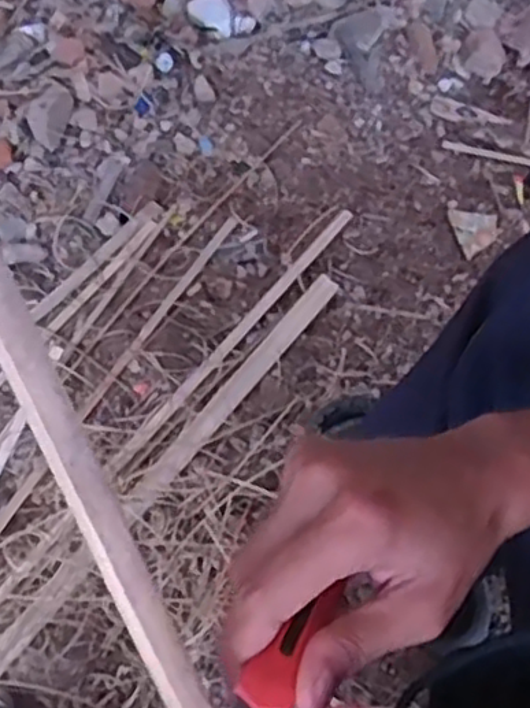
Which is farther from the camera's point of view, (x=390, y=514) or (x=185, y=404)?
(x=185, y=404)

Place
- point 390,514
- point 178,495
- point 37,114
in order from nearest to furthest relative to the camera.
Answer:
point 390,514
point 178,495
point 37,114

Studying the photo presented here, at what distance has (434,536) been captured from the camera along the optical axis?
1.090ft

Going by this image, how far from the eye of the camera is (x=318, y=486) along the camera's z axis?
0.33 m

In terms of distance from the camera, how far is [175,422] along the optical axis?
981 mm

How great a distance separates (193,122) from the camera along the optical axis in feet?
3.98

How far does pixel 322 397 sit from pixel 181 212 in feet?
1.11

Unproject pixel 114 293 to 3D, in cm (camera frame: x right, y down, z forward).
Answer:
(-20.0, -8.0, 107.7)

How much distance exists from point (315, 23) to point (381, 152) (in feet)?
0.86

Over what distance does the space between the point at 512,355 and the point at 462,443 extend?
0.14 meters

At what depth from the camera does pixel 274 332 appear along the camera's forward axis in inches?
42.01

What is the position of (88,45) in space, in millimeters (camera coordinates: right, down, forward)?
(-274, -475, 1250)

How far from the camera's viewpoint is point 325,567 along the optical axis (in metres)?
0.31

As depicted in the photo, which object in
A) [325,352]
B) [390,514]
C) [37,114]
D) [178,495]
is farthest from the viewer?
[37,114]

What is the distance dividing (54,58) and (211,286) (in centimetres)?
45.7

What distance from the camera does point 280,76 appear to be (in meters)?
1.27

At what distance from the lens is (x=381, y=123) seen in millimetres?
1227

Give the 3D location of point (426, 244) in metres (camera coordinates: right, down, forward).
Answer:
(0.218, -0.150, 1.144)

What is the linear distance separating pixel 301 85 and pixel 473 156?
0.28m

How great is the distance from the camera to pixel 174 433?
97.4 cm

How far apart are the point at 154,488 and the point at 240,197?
0.45 metres

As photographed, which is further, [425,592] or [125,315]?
[125,315]
